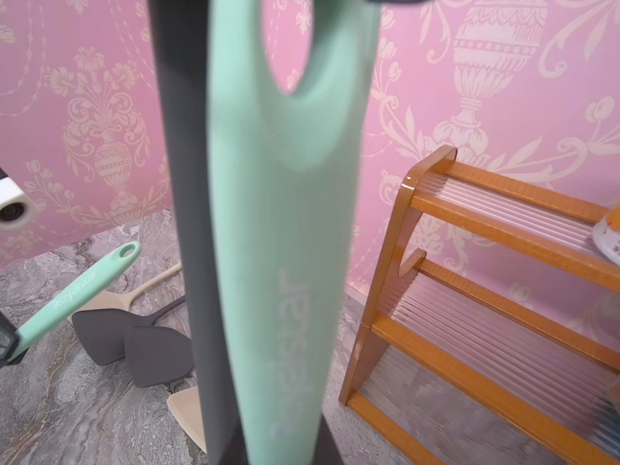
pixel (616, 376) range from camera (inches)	12.6
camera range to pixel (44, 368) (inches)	14.9
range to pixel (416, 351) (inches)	11.8
